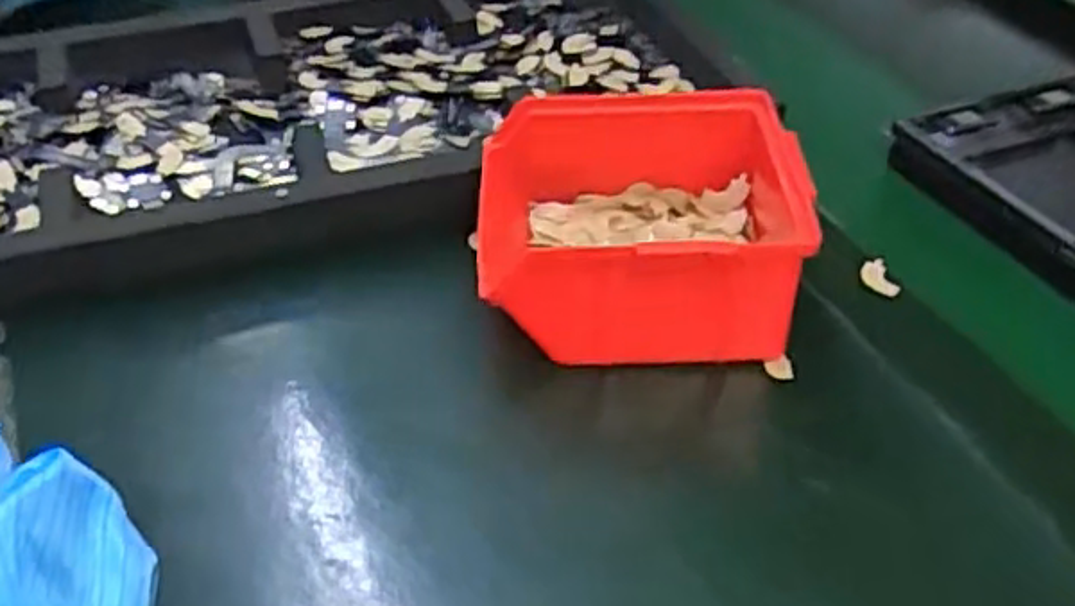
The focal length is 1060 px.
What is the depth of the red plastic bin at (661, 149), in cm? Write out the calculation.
Endpoints: (475, 234), (822, 236)
Real size ≈ 15.5 cm
Size in pixels = sqrt((822 - 475)^2 + (236 - 234)^2) = 347 px
Depth = focal length * real size / size in pixels = 1060 * 15.5 / 347 = 47.3 cm
